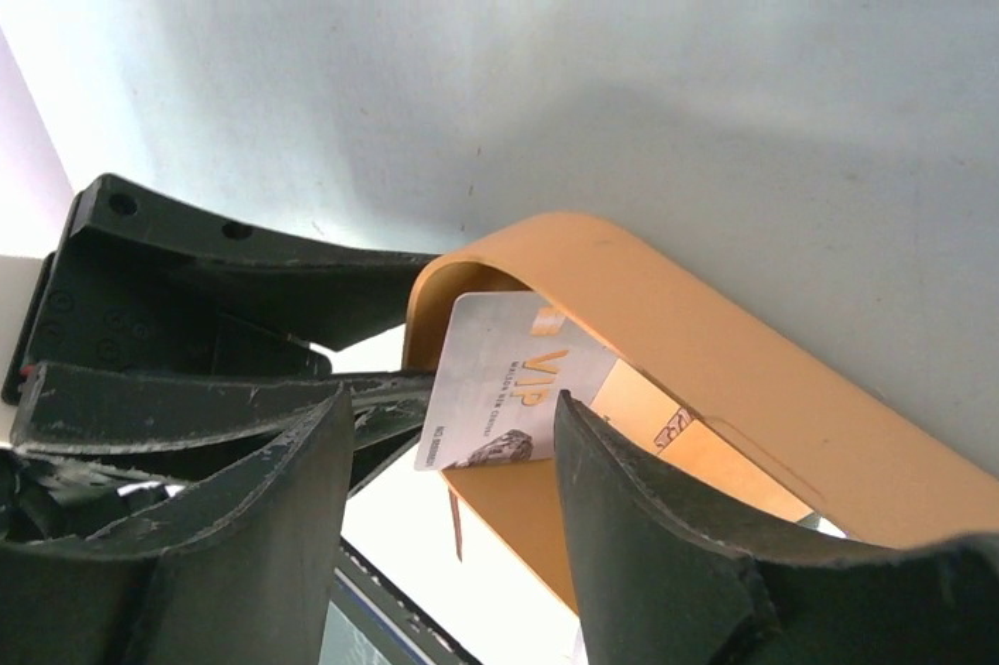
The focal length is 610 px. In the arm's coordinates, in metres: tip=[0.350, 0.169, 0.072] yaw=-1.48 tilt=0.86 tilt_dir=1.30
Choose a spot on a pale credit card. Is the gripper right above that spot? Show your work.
Pale credit card: pixel (517, 352)
Where the gripper would land: (553, 345)
Error right in the image ~ -0.005 m
Error up in the image ~ -0.002 m
Image right, in the arm's axes = (cos(yaw), sin(yaw)) = (cos(-1.48), sin(-1.48)) = (0.091, -0.996)
Image up, in the arm's axes = (-sin(yaw), cos(yaw)) = (0.996, 0.091)
Move = error right * image right + error up * image up = -0.005 * (0.091, -0.996) + (-0.002) * (0.996, 0.091) = (-0.002, 0.005) m
New position = tip + move = (0.350, 0.169) + (-0.002, 0.005) = (0.348, 0.174) m
Distance to move = sqrt((-0.002)**2 + 0.005**2) = 0.005 m
Lined up (within 0.02 m)? 0.005 < 0.02, so yes
